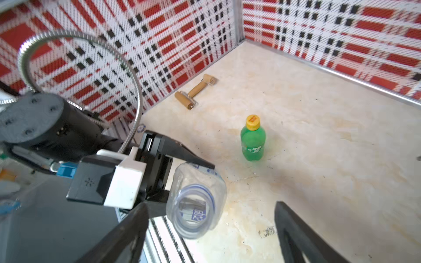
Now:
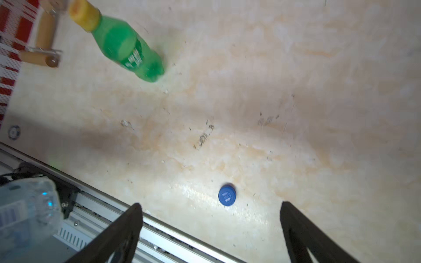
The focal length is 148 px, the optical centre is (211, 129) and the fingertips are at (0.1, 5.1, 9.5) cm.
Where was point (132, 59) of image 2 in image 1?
[254, 149]
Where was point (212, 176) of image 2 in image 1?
out of view
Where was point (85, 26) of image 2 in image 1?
[250, 128]
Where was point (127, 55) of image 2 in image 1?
[254, 146]
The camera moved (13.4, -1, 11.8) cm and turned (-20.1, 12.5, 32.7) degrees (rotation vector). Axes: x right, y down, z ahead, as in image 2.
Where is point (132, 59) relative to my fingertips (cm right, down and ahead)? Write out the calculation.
In image 1: (254, 149)
Lens distortion: small
Corrected for the turn = (254, 149) rotated by (20.1, -12.5, -32.7) degrees = (212, 82)
Disparity in x = 212 − 132 = 80 px
Pixels from centre = 212 − 211 = 1 px
Depth = (focal length × move right − pixels from centre × move ahead) ÷ disparity = (148 × 13.4 − 1 × 11.8) ÷ 80 = (1983.2 − 11.8) ÷ 80 = 1971.4 ÷ 80 = 24.6 cm
Right of the camera ≈ -13.3 cm
Down from the camera ≈ -10.9 cm
Offset = (right, down, depth) − fingertips = (-13.3, -10.9, 24.6) − (0.1, 5.1, 9.5) = (-13.4, -16.0, 15.1) cm
Is that point where the fingertips would close? no
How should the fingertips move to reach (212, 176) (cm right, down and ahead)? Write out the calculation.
In image 1: out of view, so can't triangulate
Depth by eye ≈ 28.5 cm
Right of the camera ≈ 0.1 cm
Down from the camera ≈ 8.5 cm
Offset = (right, down, depth) − fingertips = (0.1, 8.5, 28.5) − (0.1, 5.1, 9.5) = (0.0, 3.4, 19.0) cm
Is that point where the fingertips would close? no
